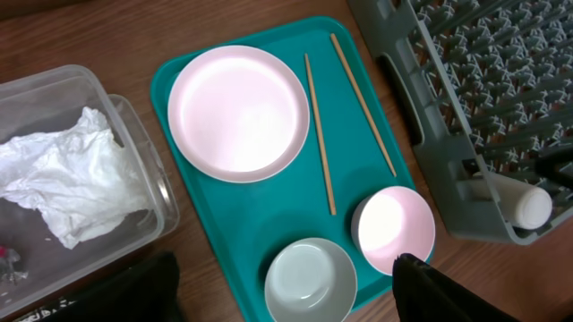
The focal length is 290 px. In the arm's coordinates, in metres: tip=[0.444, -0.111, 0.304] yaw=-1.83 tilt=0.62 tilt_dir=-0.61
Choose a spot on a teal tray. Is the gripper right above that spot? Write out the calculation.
Teal tray: pixel (271, 213)
Going straight down, the gripper lands at: (231, 212)
Offset right in the image ≈ 0.056 m
Offset up in the image ≈ -0.001 m
Image right, in the arm's axes = (cos(yaw), sin(yaw)) = (cos(-1.83), sin(-1.83)) = (-0.256, -0.967)
Image up, in the arm's axes = (-sin(yaw), cos(yaw)) = (0.967, -0.256)
Move = offset right · image right + offset up · image up = 0.056 · (-0.256, -0.967) + (-0.001) · (0.967, -0.256) = (-0.015, -0.054) m
New position = tip + move = (0.444, -0.111) + (-0.015, -0.054) = (0.429, -0.165) m
Distance to move = √((-0.015)² + (-0.054)²) = 0.056 m
Lined up (within 0.02 m)? 0.056 ≥ 0.02, so no
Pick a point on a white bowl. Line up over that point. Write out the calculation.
White bowl: pixel (311, 285)
Going straight down, the gripper lands at: (231, 212)
Offset right in the image ≈ 0.112 m
Offset up in the image ≈ -0.101 m
Image right, in the arm's axes = (cos(yaw), sin(yaw)) = (cos(-1.83), sin(-1.83)) = (-0.256, -0.967)
Image up, in the arm's axes = (-sin(yaw), cos(yaw)) = (0.967, -0.256)
Move = offset right · image right + offset up · image up = 0.112 · (-0.256, -0.967) + (-0.101) · (0.967, -0.256) = (-0.126, -0.082) m
New position = tip + move = (0.444, -0.111) + (-0.126, -0.082) = (0.318, -0.193) m
Distance to move = √((-0.126)² + (-0.082)²) = 0.150 m
Lined up before moving (within 0.02 m)? 0.150 ≥ 0.02, so no
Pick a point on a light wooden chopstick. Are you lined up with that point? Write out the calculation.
Light wooden chopstick: pixel (333, 36)
Going straight down, the gripper lands at: (231, 212)
Offset right in the image ≈ 0.147 m
Offset up in the image ≈ 0.270 m
Image right, in the arm's axes = (cos(yaw), sin(yaw)) = (cos(-1.83), sin(-1.83)) = (-0.256, -0.967)
Image up, in the arm's axes = (-sin(yaw), cos(yaw)) = (0.967, -0.256)
Move = offset right · image right + offset up · image up = 0.147 · (-0.256, -0.967) + 0.270 · (0.967, -0.256) = (0.223, -0.211) m
New position = tip + move = (0.444, -0.111) + (0.223, -0.211) = (0.667, -0.322) m
Distance to move = √(0.223² + (-0.211)²) = 0.307 m
Lined up (within 0.02 m)? 0.307 ≥ 0.02, so no
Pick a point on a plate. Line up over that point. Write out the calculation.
Plate: pixel (239, 113)
Going straight down, the gripper lands at: (231, 212)
Offset right in the image ≈ 0.007 m
Offset up in the image ≈ 0.136 m
Image right, in the arm's axes = (cos(yaw), sin(yaw)) = (cos(-1.83), sin(-1.83)) = (-0.256, -0.967)
Image up, in the arm's axes = (-sin(yaw), cos(yaw)) = (0.967, -0.256)
Move = offset right · image right + offset up · image up = 0.007 · (-0.256, -0.967) + 0.136 · (0.967, -0.256) = (0.130, -0.042) m
New position = tip + move = (0.444, -0.111) + (0.130, -0.042) = (0.574, -0.153) m
Distance to move = √(0.130² + (-0.042)²) = 0.137 m
Lined up before moving (within 0.02 m)? 0.137 ≥ 0.02, so no
